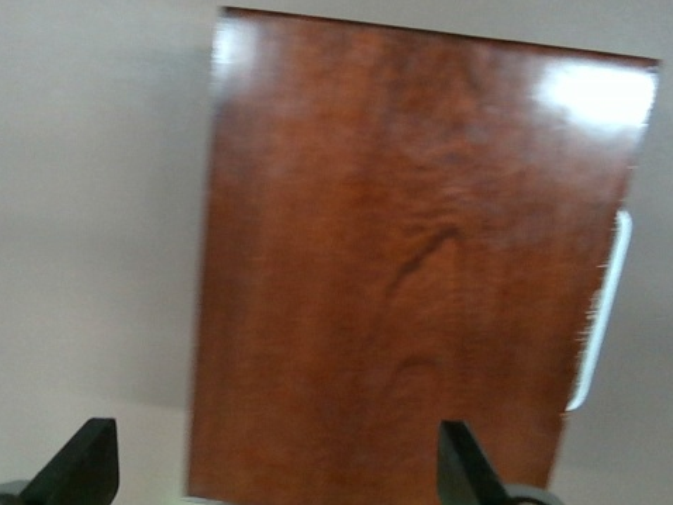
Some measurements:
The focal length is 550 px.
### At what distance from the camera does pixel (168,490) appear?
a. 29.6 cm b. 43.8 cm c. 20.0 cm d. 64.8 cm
d.

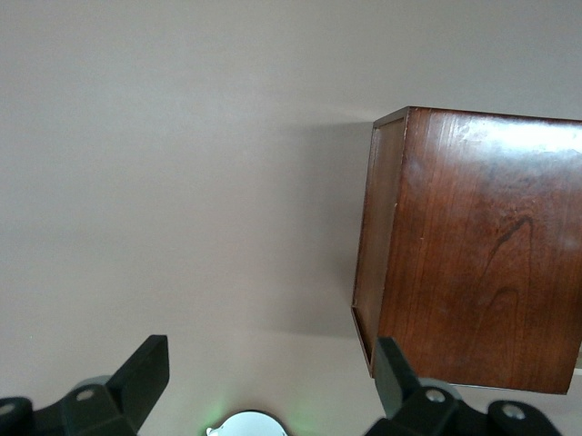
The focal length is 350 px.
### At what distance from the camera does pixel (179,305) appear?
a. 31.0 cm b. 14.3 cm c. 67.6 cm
c.

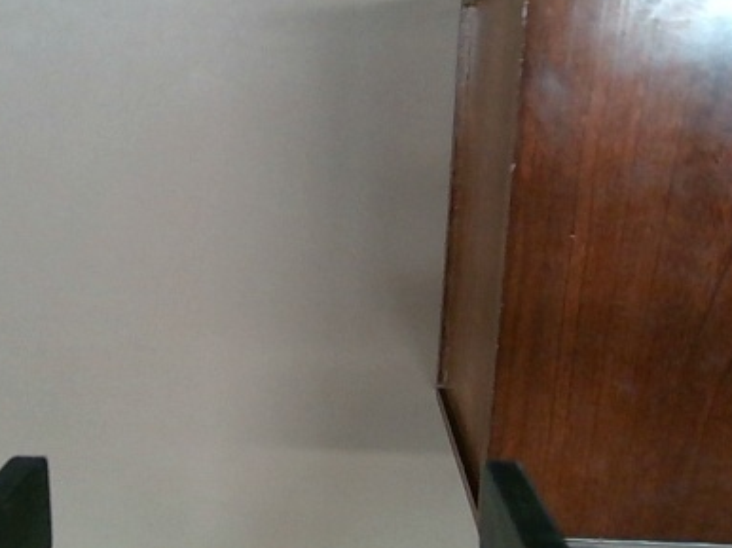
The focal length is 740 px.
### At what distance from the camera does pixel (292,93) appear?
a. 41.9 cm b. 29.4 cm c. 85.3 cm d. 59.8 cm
d.

